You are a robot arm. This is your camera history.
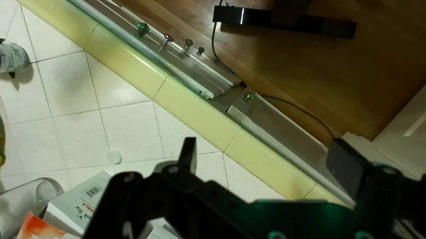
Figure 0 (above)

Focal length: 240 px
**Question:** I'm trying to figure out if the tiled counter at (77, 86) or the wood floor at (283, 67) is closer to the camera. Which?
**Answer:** the tiled counter

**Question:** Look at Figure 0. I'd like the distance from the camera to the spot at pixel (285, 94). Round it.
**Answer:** 91 cm

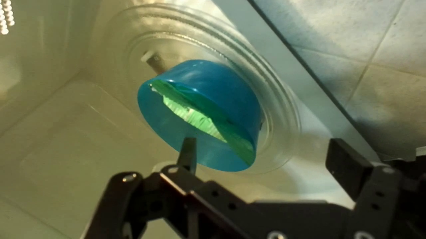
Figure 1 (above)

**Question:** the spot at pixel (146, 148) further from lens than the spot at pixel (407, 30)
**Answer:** yes

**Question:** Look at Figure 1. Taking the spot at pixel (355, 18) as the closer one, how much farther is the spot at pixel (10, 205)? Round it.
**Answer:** 10 cm

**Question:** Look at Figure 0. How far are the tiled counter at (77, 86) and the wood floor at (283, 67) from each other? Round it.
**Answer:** 68 cm

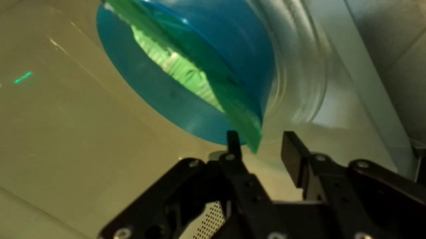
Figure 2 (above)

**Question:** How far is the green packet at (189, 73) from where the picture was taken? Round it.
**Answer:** 12 cm

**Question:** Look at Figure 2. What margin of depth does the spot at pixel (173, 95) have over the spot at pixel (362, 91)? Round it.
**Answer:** 3 cm

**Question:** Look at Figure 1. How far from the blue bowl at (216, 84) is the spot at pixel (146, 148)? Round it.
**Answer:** 25 cm

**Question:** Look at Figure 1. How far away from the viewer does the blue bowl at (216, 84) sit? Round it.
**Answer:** 19 cm

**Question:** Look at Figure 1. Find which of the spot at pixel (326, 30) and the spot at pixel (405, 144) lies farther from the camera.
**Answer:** the spot at pixel (405, 144)

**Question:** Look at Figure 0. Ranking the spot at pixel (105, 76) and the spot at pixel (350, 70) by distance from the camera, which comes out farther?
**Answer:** the spot at pixel (350, 70)

